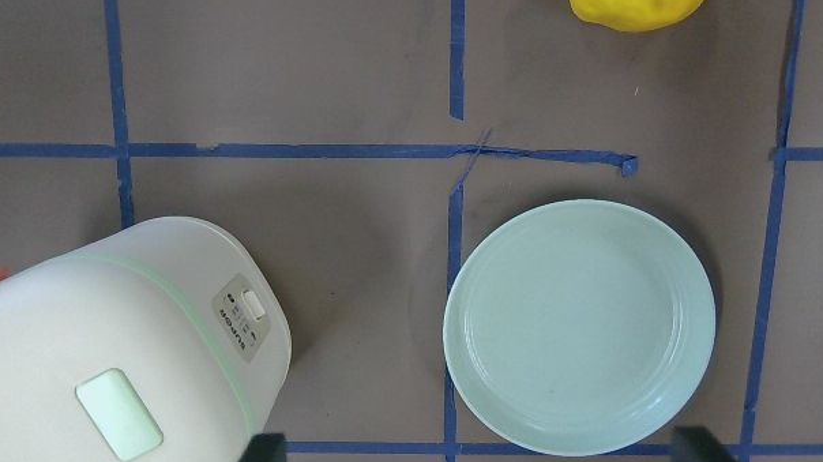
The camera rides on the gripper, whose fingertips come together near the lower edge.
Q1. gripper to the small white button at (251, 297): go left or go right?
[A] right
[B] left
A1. B

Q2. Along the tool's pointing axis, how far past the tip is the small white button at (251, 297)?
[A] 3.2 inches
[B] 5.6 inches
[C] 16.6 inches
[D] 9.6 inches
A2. D

